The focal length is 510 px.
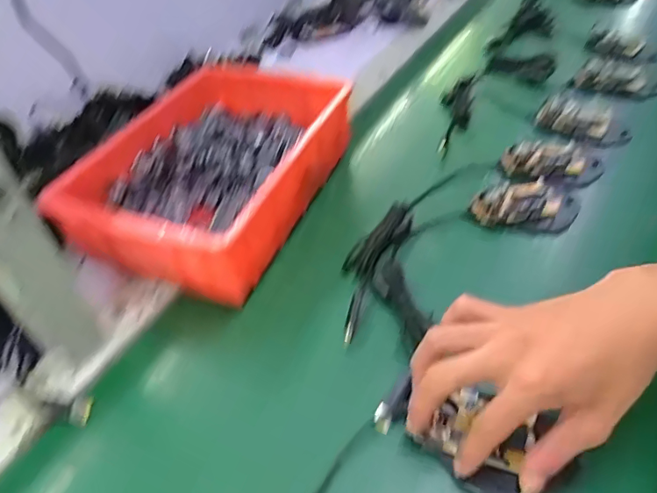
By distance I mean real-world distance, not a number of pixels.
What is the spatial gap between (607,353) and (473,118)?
0.409m

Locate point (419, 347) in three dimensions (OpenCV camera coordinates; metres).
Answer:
(0.062, 0.069, 0.348)

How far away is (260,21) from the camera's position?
1.558m

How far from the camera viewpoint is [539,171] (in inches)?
21.79

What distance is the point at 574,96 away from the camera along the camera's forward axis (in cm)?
63.5

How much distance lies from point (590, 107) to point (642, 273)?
376mm

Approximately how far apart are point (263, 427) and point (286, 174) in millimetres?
232

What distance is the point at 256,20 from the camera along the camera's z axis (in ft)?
5.063

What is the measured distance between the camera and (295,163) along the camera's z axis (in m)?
0.499

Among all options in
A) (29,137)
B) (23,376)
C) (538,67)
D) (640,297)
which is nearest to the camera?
(640,297)

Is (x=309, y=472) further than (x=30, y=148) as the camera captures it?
No

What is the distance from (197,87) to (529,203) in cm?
41.2

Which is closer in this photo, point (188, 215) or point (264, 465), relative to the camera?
point (264, 465)

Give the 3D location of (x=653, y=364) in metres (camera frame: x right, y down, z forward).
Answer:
(0.193, 0.070, 0.301)

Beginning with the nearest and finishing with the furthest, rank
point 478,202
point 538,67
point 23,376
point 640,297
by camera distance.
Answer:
point 640,297
point 23,376
point 478,202
point 538,67

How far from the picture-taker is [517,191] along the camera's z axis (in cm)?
52.9

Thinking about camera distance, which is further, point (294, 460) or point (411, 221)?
point (411, 221)

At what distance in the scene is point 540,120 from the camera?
2.047 feet

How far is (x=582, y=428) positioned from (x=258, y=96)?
0.491 metres

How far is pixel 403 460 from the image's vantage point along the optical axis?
1.175 ft

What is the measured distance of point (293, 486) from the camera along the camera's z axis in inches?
16.43

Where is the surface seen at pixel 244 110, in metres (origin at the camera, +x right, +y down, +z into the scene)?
(-0.107, -0.172, 0.644)

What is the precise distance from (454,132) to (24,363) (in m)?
0.528
